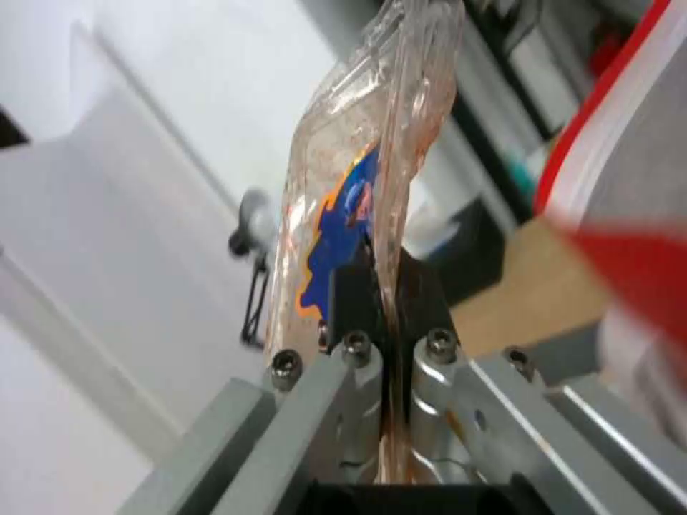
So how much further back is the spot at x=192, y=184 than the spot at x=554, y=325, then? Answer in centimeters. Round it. 69 cm
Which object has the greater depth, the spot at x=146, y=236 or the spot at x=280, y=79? the spot at x=146, y=236
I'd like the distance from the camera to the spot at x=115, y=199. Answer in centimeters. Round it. 126 cm
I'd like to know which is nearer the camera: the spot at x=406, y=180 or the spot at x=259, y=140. the spot at x=406, y=180
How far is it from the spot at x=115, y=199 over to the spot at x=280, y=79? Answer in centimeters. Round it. 81 cm
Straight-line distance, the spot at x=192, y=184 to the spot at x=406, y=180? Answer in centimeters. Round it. 119 cm
